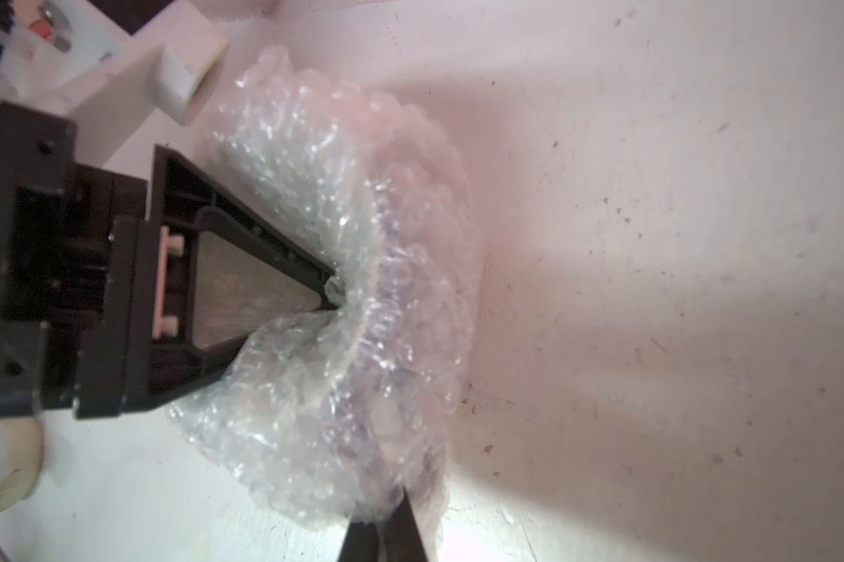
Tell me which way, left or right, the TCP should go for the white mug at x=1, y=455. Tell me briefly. Left, no doubt.
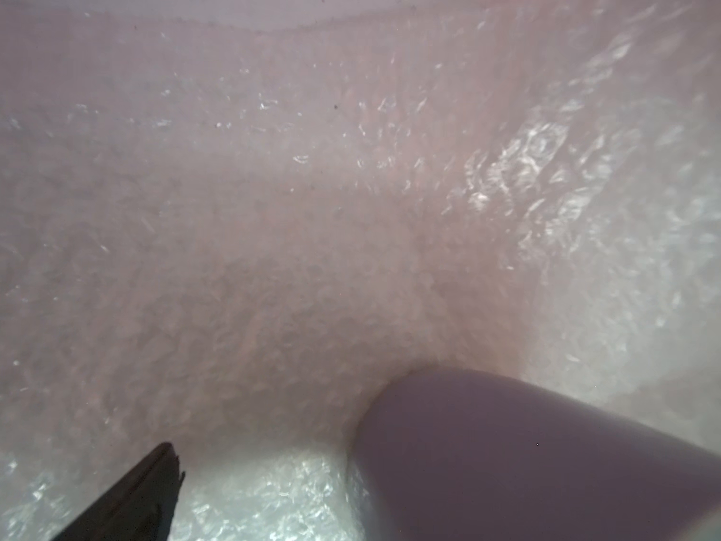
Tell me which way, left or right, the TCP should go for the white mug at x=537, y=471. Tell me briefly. Right, no doubt.
